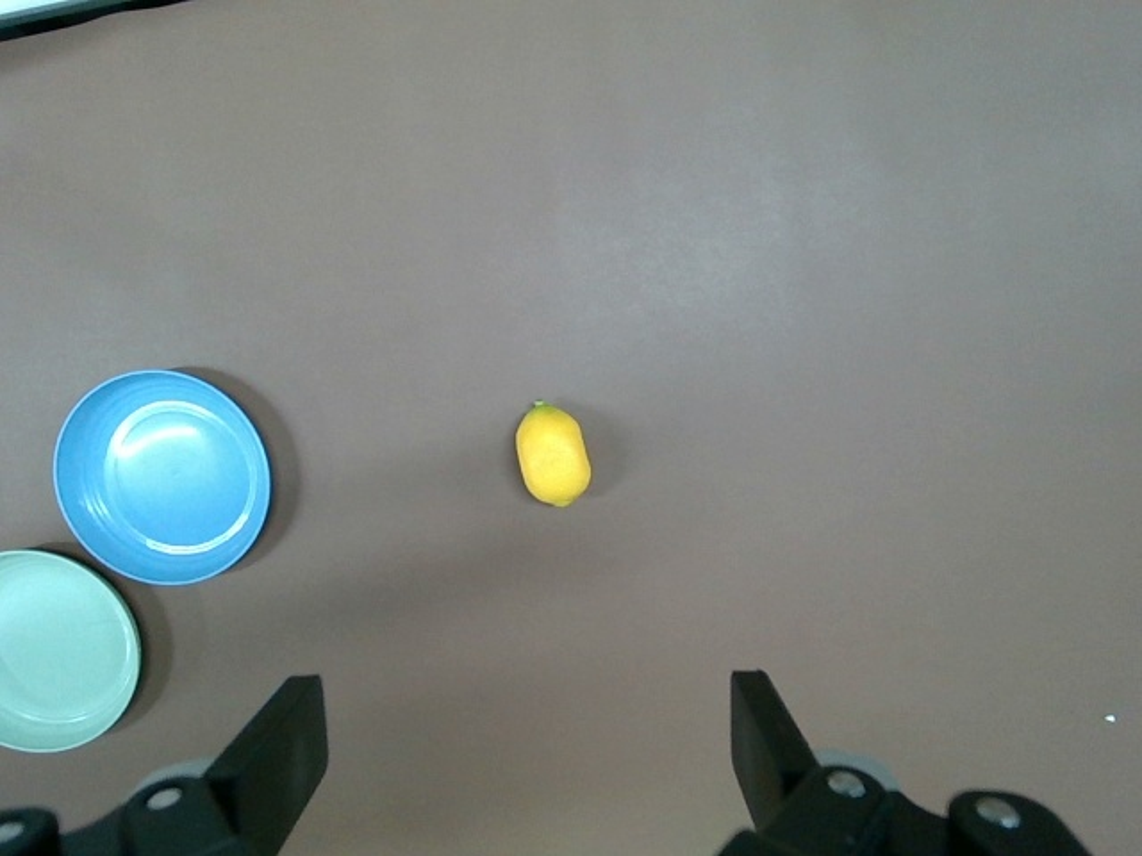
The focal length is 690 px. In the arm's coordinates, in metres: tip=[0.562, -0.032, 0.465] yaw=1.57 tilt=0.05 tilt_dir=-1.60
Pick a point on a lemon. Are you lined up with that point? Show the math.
Lemon: pixel (555, 453)
Where the gripper would land: (582, 446)
Gap right in the picture ~ -0.020 m
Gap up in the picture ~ -0.004 m
Picture right, in the arm's axes = (cos(yaw), sin(yaw)) = (cos(1.57), sin(1.57)) = (0.001, 1.000)
Picture up, in the arm's axes = (-sin(yaw), cos(yaw)) = (-1.000, 0.001)
Move = gap right * picture right + gap up * picture up = -0.020 * (0.001, 1.000) + (-0.004) * (-1.000, 0.001) = (0.004, -0.020) m
New position = tip + move = (0.562, -0.032) + (0.004, -0.020) = (0.566, -0.052) m
Distance to move = sqrt(0.004**2 + (-0.020)**2) = 0.02040 m
Lined up (within 0.02 m)? 0.02040 >= 0.02, so no
